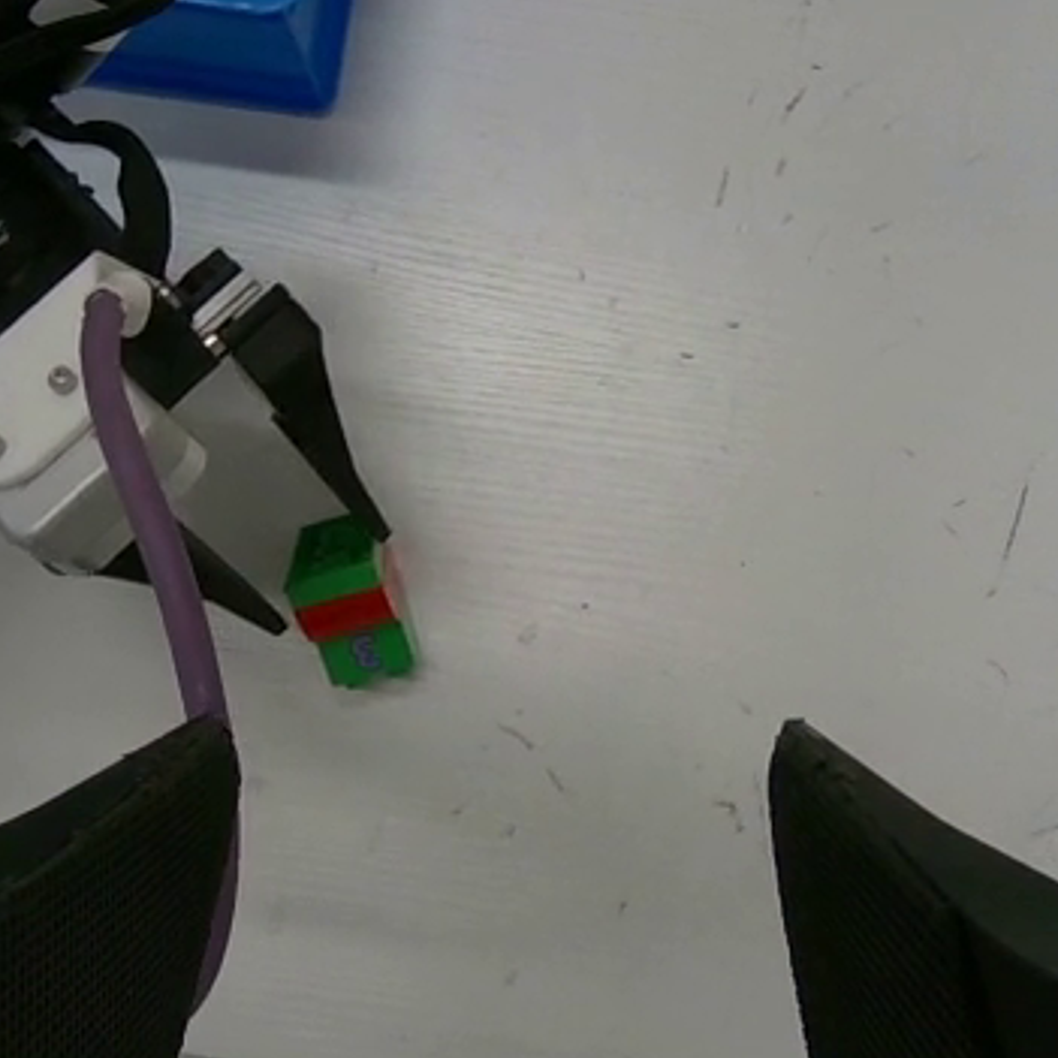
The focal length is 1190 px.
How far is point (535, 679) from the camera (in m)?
0.457
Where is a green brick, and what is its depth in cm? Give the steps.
Pixel: (372, 655)
Edge pixels: (328, 670), (414, 645)
Apparent span = sqrt((414 - 328)**2 + (670 - 645)**2) = 90 px
True span ~ 3.3 cm
Distance = focal length * true span / apparent span = 1190 * 3.3 / 90 = 43.6 cm
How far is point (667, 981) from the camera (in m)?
0.452
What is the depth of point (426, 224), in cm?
46.6
